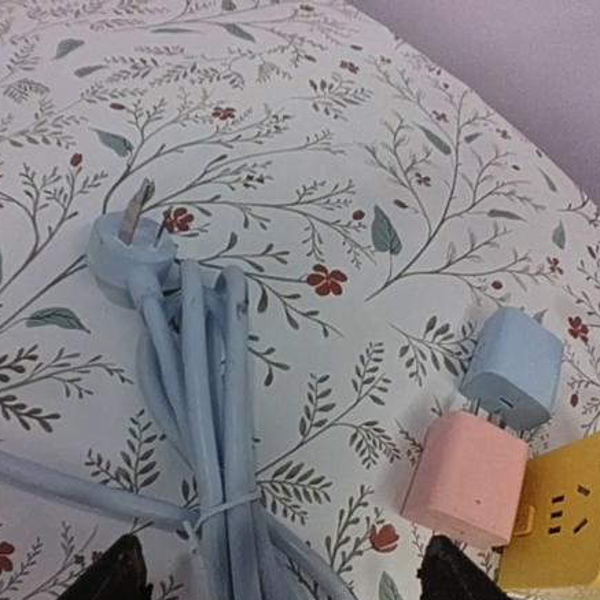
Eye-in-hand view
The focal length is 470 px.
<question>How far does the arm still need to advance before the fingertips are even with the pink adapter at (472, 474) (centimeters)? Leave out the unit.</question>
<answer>5.7</answer>
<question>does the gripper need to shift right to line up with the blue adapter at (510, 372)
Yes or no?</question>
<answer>yes</answer>
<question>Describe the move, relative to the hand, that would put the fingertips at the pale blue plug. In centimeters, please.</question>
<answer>left by 5.8, up by 4.0 and forward by 10.1</answer>
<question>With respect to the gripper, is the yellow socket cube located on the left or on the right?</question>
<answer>right</answer>
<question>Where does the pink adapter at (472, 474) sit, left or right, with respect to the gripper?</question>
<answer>right</answer>
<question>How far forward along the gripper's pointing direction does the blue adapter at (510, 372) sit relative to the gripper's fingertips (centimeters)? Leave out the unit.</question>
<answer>9.6</answer>
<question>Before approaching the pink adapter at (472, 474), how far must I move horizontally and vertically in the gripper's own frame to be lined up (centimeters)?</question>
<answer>right by 6.9 and down by 3.0</answer>
